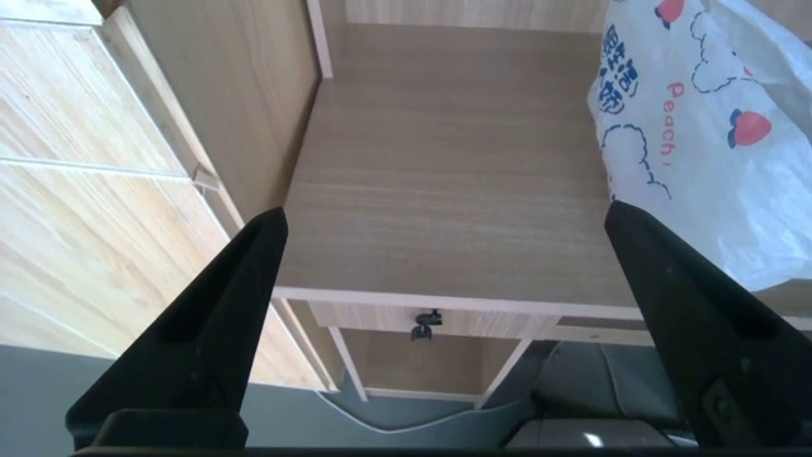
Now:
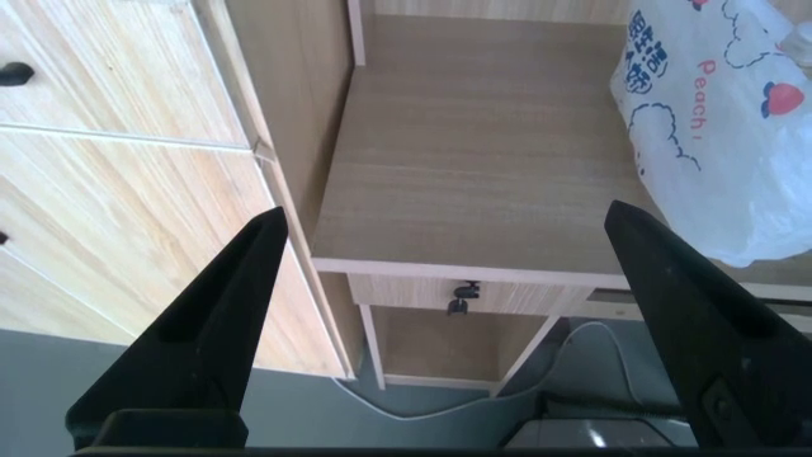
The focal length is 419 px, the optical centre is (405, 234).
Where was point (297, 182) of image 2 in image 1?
[251, 205]
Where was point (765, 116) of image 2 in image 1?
[732, 146]
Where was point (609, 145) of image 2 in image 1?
[583, 163]
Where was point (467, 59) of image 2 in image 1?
[440, 70]
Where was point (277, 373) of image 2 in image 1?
[257, 386]
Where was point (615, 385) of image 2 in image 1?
[603, 397]
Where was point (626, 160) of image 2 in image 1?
[599, 180]
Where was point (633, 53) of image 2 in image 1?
[606, 70]
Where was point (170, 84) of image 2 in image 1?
[93, 113]
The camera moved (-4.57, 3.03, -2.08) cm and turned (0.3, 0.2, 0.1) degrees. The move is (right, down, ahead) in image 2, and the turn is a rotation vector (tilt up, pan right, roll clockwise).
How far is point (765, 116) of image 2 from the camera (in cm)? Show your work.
In image 1: (732, 146)
Lens distortion: small
Without the rotation = (732, 146) rotated by (-0.3, -0.2, -0.1) degrees = (729, 148)
Parallax in x = 729 - 765 = -36 px
Pixels from centre = 729 - 405 = 324 px
Depth = (focal length * move right - pixels from centre * move ahead) / parallax = (419 * (-4.57) - 324 * (-2.08)) / (-36) = (-1914.83 - (-673.92)) / (-36) = -1240.91 / (-36) = 34.5 cm
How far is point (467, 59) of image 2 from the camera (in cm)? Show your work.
In image 1: (440, 70)
Lens distortion: small
Without the rotation = (440, 70) rotated by (-0.3, -0.2, -0.1) degrees = (438, 73)
Parallax in x = 438 - 467 = -29 px
Pixels from centre = 438 - 405 = 33 px
Depth = (focal length * move right - pixels from centre * move ahead) / parallax = (419 * (-4.57) - 33 * (-2.08)) / (-29) = (-1914.83 - (-68.64)) / (-29) = -1846.19 / (-29) = 63.7 cm
